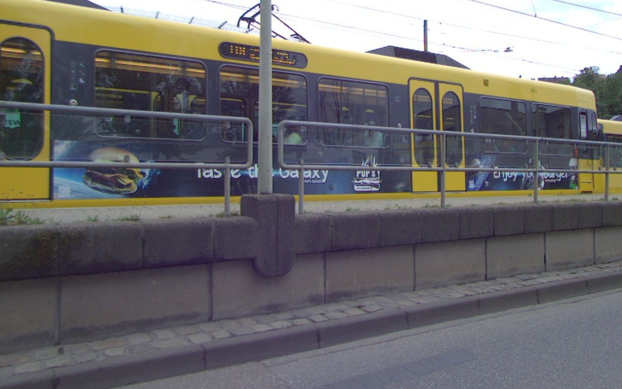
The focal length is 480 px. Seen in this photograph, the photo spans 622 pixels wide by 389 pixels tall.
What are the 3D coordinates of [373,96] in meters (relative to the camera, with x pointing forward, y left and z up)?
(11.02, -1.45, 2.17)

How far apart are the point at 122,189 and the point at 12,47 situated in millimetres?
3160

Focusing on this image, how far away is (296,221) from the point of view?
15.0 ft

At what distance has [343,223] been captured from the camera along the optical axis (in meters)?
4.81

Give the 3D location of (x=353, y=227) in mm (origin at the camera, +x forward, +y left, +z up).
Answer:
(4874, -423, -321)

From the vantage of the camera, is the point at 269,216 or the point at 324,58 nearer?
the point at 269,216

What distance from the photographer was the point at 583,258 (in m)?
7.25

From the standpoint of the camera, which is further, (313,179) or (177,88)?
(177,88)

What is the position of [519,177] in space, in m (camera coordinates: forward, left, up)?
(10.36, -4.46, 0.37)

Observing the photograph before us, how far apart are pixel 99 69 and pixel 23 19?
7.92ft

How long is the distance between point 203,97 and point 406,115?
12.5 feet

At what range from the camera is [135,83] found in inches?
334

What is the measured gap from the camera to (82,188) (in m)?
5.94

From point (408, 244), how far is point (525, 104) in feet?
21.8

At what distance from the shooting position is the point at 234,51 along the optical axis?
6991 mm

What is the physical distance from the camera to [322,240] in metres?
4.72

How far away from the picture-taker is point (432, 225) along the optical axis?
5482 mm

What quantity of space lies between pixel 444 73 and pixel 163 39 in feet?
17.7

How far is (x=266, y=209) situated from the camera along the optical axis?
439cm

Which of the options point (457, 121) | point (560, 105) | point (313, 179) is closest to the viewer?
point (313, 179)

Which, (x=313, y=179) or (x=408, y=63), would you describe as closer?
(x=313, y=179)

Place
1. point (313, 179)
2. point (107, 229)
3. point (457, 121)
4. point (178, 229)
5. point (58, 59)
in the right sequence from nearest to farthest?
point (107, 229)
point (178, 229)
point (58, 59)
point (313, 179)
point (457, 121)

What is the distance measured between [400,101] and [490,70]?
2.76 metres
